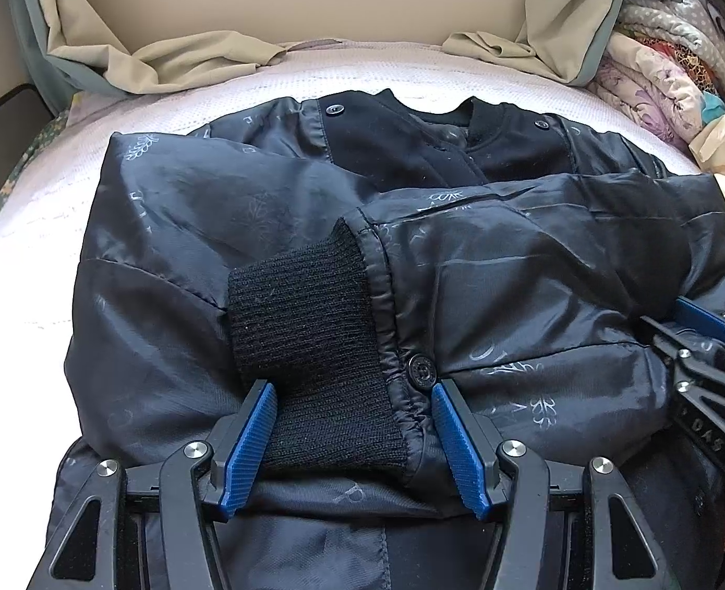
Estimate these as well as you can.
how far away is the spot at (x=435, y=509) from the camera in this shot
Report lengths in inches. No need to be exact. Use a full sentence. The camera is separated from the spot at (x=435, y=509) by 4 in.
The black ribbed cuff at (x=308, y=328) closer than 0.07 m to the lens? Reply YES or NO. NO
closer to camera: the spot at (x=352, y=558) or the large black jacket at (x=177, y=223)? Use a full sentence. The nearer to the camera, of the spot at (x=352, y=558) and the large black jacket at (x=177, y=223), is the spot at (x=352, y=558).
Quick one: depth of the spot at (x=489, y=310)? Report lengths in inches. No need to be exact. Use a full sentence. The distance between the lens and the spot at (x=489, y=310) is 5 in.
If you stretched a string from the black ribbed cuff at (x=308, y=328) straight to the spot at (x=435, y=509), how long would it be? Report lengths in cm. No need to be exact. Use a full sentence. Measured point to point, the black ribbed cuff at (x=308, y=328) and the spot at (x=435, y=509) are 8 cm apart.
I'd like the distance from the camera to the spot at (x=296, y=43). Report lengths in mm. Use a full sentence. The z-distance from the camera to the spot at (x=296, y=43) is 532 mm.
